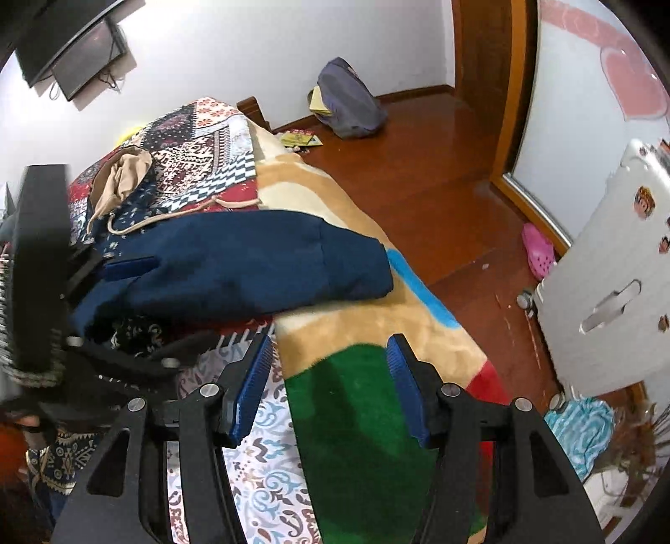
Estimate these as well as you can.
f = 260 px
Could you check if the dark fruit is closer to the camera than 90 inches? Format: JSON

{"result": null}

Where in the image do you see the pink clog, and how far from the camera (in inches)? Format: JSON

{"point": [538, 251], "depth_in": 26}

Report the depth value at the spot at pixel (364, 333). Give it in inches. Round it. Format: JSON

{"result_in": 7}

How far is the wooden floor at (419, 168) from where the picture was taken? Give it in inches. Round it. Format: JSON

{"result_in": 40}

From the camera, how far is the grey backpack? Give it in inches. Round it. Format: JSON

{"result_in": 43}

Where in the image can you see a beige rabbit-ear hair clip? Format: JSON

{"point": null}

